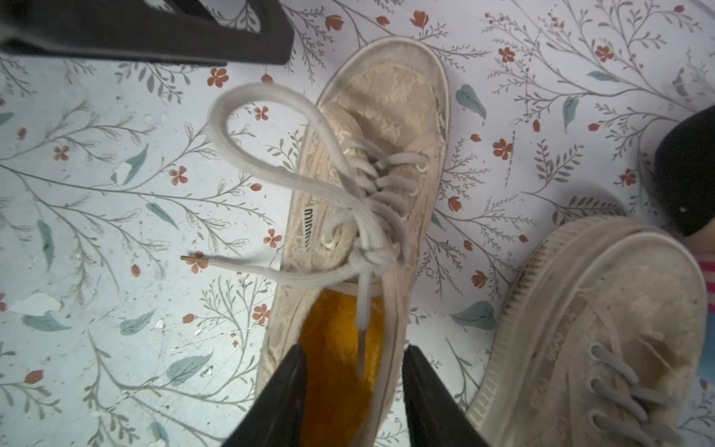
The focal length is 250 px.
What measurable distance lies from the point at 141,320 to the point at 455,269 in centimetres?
22.6

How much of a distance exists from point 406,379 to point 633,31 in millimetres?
350

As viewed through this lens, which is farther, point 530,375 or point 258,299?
point 258,299

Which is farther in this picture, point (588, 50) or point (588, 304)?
point (588, 50)

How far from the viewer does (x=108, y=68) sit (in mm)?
197

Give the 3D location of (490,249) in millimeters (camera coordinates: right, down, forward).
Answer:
(105, 22, 193)

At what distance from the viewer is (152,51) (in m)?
0.064

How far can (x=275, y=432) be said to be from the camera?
61mm

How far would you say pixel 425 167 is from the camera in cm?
14.6

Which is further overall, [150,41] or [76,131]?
[76,131]

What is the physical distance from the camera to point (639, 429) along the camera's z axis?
11.7cm

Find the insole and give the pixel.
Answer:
[328,328]

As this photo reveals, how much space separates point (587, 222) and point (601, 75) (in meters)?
0.145

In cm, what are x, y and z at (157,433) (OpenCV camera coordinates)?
(-12.9, 13.1, 16.4)

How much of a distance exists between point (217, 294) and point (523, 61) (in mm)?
306

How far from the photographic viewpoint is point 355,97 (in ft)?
0.509

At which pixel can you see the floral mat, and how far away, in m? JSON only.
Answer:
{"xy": [116, 231], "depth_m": 0.180}

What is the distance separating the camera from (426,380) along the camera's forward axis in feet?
0.247

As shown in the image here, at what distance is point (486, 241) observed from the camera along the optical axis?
0.193 metres
